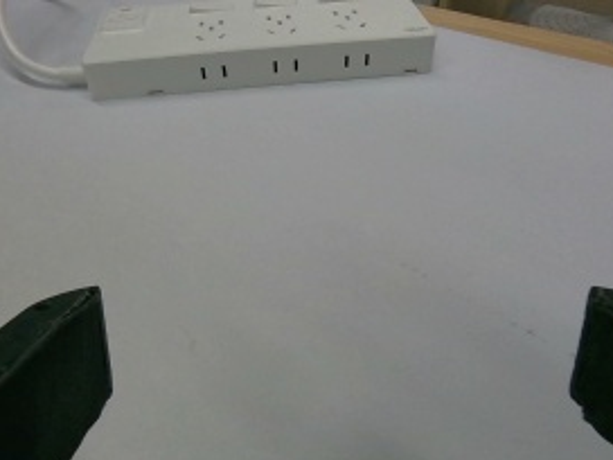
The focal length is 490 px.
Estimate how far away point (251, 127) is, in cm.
27.3
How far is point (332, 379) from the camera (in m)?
0.16
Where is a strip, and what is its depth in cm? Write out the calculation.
Position in the image: (262, 46)
Edge pixels: (85, 56), (429, 26)
Apparent span = √((429 − 85)² + (56 − 26)²) = 345 px
Physical span ≈ 20.9 cm
Depth = focal length × physical span ÷ apparent span = 490 × 20.9 ÷ 345 = 29.7 cm
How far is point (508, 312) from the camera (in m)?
0.18
